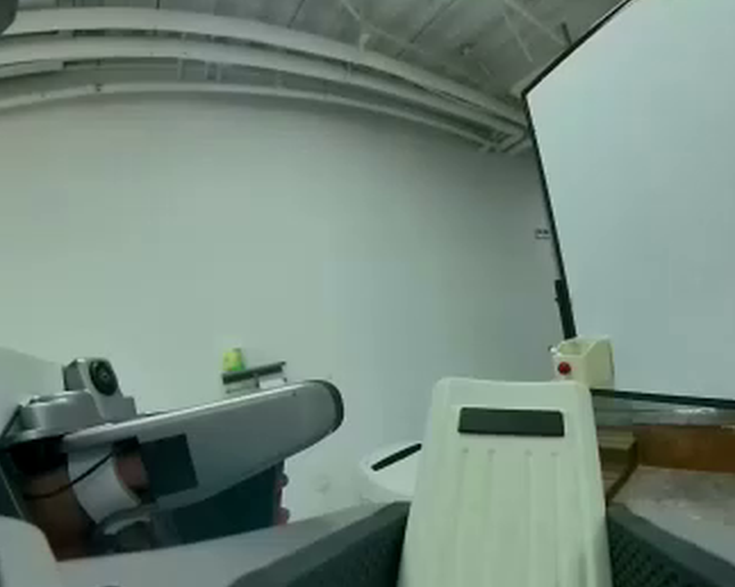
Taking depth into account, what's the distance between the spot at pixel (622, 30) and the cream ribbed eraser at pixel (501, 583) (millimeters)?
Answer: about 925 millimeters
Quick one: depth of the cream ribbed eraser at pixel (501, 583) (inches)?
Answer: about 2.4 inches
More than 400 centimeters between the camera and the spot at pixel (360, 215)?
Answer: no
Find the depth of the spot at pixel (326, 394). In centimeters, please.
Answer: about 15.0 centimeters
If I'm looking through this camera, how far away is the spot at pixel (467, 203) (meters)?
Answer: about 2.552 meters
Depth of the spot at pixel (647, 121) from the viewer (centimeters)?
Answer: about 50.2 centimeters
